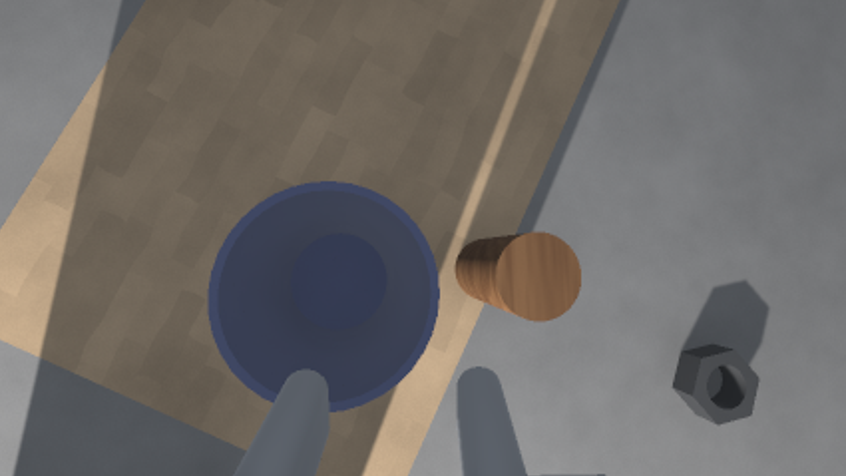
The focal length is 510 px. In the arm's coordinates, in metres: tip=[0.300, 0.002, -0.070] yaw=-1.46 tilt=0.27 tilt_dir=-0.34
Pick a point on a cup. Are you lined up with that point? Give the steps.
Cup: pixel (325, 293)
Going straight down, the gripper lands at: (388, 381)
Gap right in the picture ≈ -0.026 m
Gap up in the picture ≈ 0.022 m
Picture right, in the arm's axes = (cos(yaw), sin(yaw)) = (cos(-1.46), sin(-1.46)) = (0.111, -0.994)
Picture up, in the arm's axes = (-sin(yaw), cos(yaw)) = (0.994, 0.111)
Move = gap right * picture right + gap up * picture up = -0.026 * (0.111, -0.994) + 0.022 * (0.994, 0.111) = (0.019, 0.028) m
New position = tip + move = (0.300, 0.002) + (0.019, 0.028) = (0.319, 0.030) m
Distance to move = sqrt(0.019^2 + 0.028^2) = 0.034 m
Lined up (within 0.02 m)? 0.034 >= 0.02, so no
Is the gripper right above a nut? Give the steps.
Nut: pixel (731, 387)
Going straight down, the gripper lands at: (388, 381)
Gap right in the picture ≈ 0.177 m
Gap up in the picture ≈ -0.028 m
Picture right, in the arm's axes = (cos(yaw), sin(yaw)) = (cos(-1.46), sin(-1.46)) = (0.111, -0.994)
Picture up, in the arm's axes = (-sin(yaw), cos(yaw)) = (0.994, 0.111)
Move = gap right * picture right + gap up * picture up = 0.177 * (0.111, -0.994) + (-0.028) * (0.994, 0.111) = (-0.008, -0.179) m
New position = tip + move = (0.300, 0.002) + (-0.008, -0.179) = (0.292, -0.177) m
Distance to move = sqrt((-0.008)^2 + (-0.179)^2) = 0.179 m
Lined up (within 0.02 m)? 0.179 >= 0.02, so no
